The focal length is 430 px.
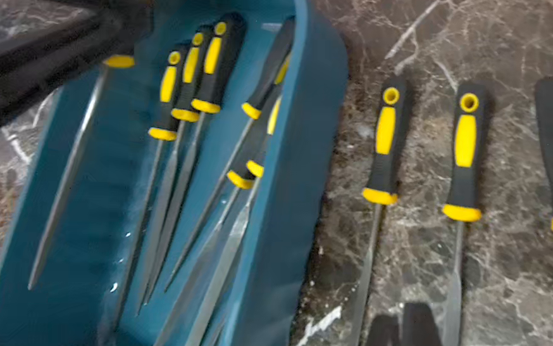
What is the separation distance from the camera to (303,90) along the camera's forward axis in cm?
18.9

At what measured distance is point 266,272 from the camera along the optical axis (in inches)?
7.85

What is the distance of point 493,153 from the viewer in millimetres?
187

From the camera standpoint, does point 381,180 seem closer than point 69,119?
Yes

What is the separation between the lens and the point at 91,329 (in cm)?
31.8

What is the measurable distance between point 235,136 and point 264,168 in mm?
105

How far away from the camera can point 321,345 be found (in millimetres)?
234

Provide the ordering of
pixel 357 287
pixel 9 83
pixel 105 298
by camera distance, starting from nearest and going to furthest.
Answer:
pixel 9 83 → pixel 357 287 → pixel 105 298

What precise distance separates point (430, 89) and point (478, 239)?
0.07 meters

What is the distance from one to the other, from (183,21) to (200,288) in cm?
16.2

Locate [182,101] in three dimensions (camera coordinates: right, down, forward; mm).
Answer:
(-58, -46, 301)

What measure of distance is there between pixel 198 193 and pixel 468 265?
17.2cm

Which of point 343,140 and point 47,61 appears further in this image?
point 343,140

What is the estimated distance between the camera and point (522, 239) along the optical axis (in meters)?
0.18

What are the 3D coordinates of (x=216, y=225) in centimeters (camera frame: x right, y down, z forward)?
(-3.2, 2.7, 27.7)

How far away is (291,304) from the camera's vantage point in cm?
22.9

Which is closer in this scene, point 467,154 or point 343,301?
point 467,154

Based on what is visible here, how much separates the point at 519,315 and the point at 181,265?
0.651 feet

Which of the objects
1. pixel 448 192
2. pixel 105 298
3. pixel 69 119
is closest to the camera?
pixel 448 192

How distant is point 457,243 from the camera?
0.19 meters

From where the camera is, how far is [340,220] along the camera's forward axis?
23.5 cm

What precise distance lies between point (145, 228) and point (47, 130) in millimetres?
80

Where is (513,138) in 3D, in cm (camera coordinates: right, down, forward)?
(11.2, -1.3, 18.2)
